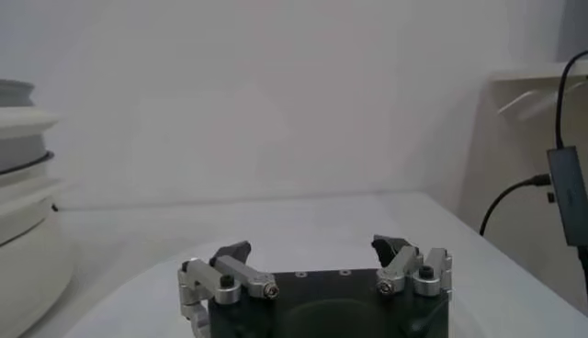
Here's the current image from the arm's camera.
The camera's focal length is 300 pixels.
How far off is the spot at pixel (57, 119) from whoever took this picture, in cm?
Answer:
I'd estimate 26.5 centimetres.
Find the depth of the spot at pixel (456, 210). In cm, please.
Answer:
60.8 centimetres, roughly.
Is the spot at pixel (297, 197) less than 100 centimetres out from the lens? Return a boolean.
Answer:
True
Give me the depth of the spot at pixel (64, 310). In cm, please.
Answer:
Estimated at 30.7 centimetres.
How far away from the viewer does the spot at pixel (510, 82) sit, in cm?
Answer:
Depth: 49.9 centimetres.
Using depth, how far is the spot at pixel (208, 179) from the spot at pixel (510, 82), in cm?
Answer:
Best guess: 56.0 centimetres.
